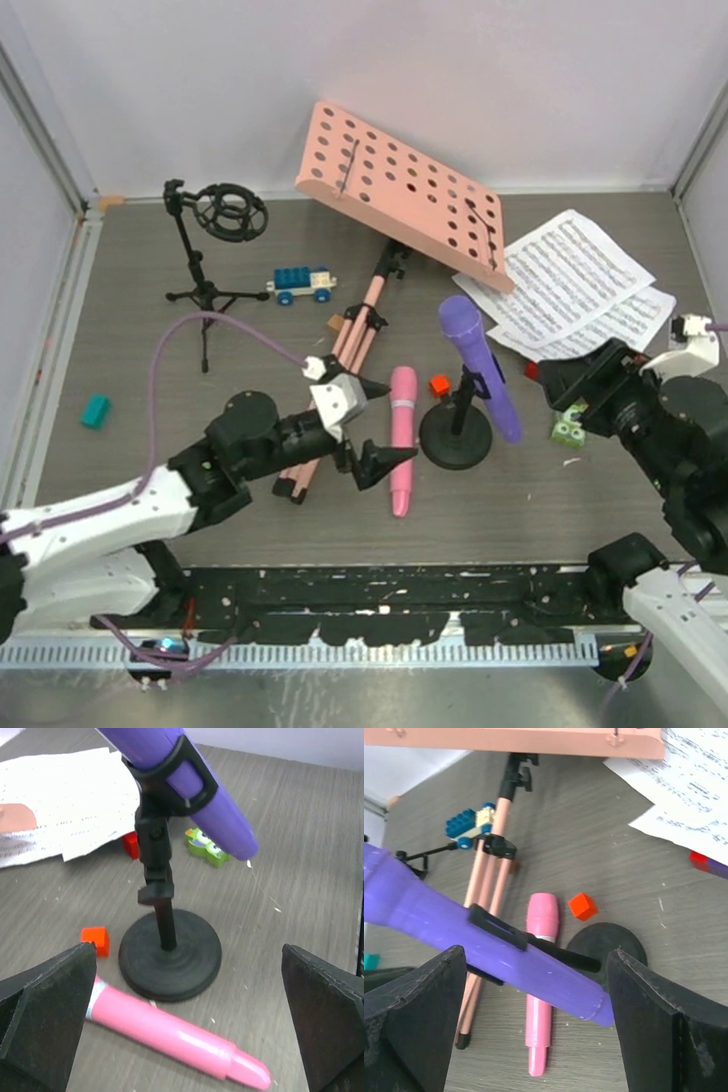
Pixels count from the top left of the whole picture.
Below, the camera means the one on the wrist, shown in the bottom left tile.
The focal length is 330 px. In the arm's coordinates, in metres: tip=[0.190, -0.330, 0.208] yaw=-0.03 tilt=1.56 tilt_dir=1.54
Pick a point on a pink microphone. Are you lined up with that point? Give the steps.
Pink microphone: at (172, 1031)
Where the gripper would land if lowered straight down: (198, 1057)
Error right in the image ~ -0.022 m
Error up in the image ~ 0.020 m
Image right, in the arm's axes = (cos(yaw), sin(yaw)) = (cos(-0.03), sin(-0.03)) = (1.000, -0.030)
Image up, in the arm's axes = (-sin(yaw), cos(yaw)) = (0.030, 1.000)
Move = error right * image right + error up * image up = -0.022 * (1.000, -0.030) + 0.020 * (0.030, 1.000) = (-0.021, 0.021) m
Goal = tip + move = (0.190, -0.330) + (-0.021, 0.021) = (0.169, -0.309) m
Distance to move = sqrt((-0.021)**2 + 0.021**2) = 0.030 m
Lined up (within 0.02 m)? 0.030 >= 0.02, so no
